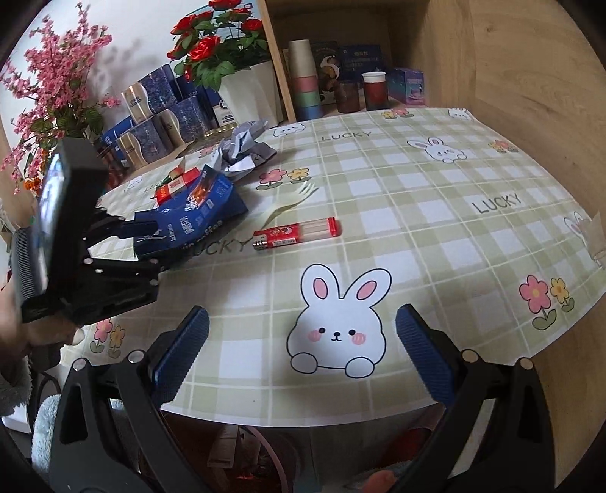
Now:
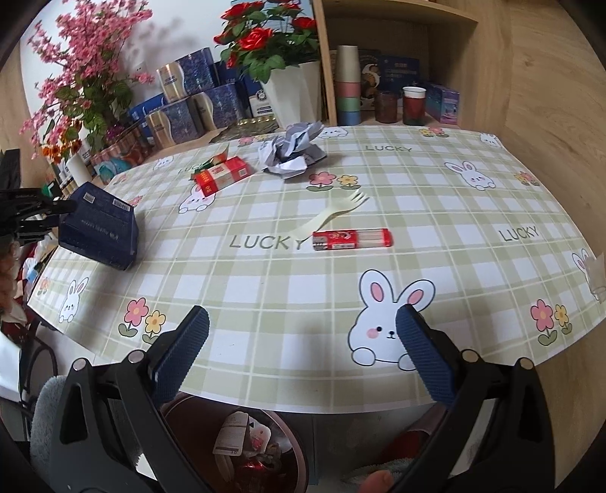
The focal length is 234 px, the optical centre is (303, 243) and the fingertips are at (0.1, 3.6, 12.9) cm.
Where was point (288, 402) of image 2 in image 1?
[228, 413]
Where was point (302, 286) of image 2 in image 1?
[241, 290]
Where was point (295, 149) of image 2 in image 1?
[240, 150]
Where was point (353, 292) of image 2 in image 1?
[294, 291]
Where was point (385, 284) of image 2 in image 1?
[330, 278]
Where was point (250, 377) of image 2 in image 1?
[192, 387]
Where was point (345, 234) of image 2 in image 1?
[286, 229]
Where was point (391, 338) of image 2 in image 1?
[336, 341]
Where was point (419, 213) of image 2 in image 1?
[375, 195]
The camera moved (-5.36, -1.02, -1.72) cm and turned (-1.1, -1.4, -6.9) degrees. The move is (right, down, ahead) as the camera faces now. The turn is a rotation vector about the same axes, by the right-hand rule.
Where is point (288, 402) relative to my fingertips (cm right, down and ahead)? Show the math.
In image 1: (228, 413)
Lens distortion: too large to triangulate
Depth by eye ≈ 14.7 cm
Right of the camera ≈ -1.1 cm
Down from the camera ≈ 12.1 cm
Offset = (right, down, depth) - fingertips = (-1.1, 12.1, 14.7) - (0.1, 3.6, 12.9) = (-1.2, 8.5, 1.8) cm
Between the fingers? no
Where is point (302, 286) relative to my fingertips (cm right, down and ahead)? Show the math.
In image 1: (241, 290)
Lens distortion: small
Corrected for the turn = (241, 290) rotated by (1.1, 1.4, 6.9) degrees = (242, 278)
Disparity in x = 242 - 302 = -60 px
Pixels from centre = 242 - 303 = -61 px
Depth = (focal length * move right - pixels from centre * move ahead) / disparity = (234 * (-5.36) - (-61) * (-1.72)) / (-60) = (-1254.24 - 104.92) / (-60) = -1359.16 / (-60) = 22.7 cm
Right of the camera = (x - centre x) * depth / focal length = (302 - 303) * 22.7 / 234 = -0.1 cm
Down from the camera = (y - centre y) * depth / focal length = (286 - 243) * 22.7 / 234 = 4.2 cm
Offset = (right, down, depth) - fingertips = (-0.1, 4.2, 22.7) - (0.1, 3.6, 12.9) = (-0.2, 0.6, 9.8) cm
Between the fingers? no
